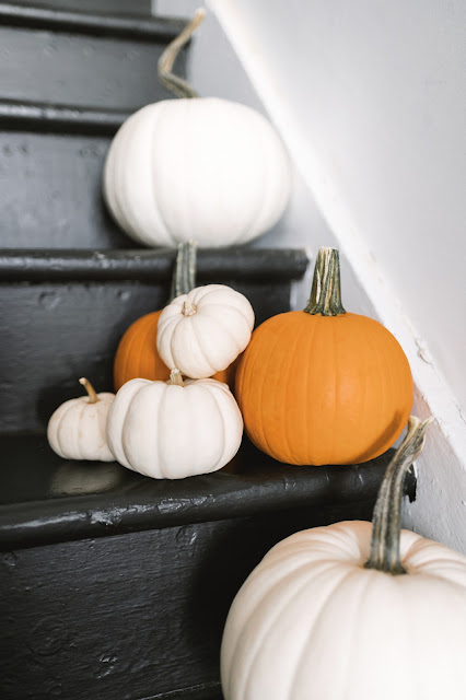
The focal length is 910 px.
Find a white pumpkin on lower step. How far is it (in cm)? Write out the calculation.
Location: (174, 427)
Opposite edges: (107, 428), (242, 426)
Size in the image = √((242 - 107)² + (428 - 426)²) = 135 px
True size ≈ 11.4 cm
Depth = focal length × true size / size in the image = 910 × 11.4 / 135 = 76.8 cm
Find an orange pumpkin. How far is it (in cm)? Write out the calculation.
Location: (323, 380)
Opposite edges: (321, 248), (325, 463)
Size in the image = √((325 - 321)² + (463 - 248)²) = 215 px
True size ≈ 18.9 cm
Depth = focal length × true size / size in the image = 910 × 18.9 / 215 = 80.0 cm
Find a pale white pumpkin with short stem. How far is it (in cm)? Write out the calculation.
Location: (195, 168)
Opposite edges: (112, 142), (289, 195)
Size in the image = √((289 - 112)² + (195 - 142)²) = 185 px
True size ≈ 19.9 cm
Depth = focal length × true size / size in the image = 910 × 19.9 / 185 = 97.9 cm
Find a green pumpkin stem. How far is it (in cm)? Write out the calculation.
Location: (394, 502)
Opposite edges: (379, 570), (414, 417)
Size in the image = √((414 - 379)² + (570 - 417)²) = 157 px
True size ≈ 11.5 cm
Depth = focal length × true size / size in the image = 910 × 11.5 / 157 = 66.7 cm
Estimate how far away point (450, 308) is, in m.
0.821
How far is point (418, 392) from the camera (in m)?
0.839
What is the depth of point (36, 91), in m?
1.161
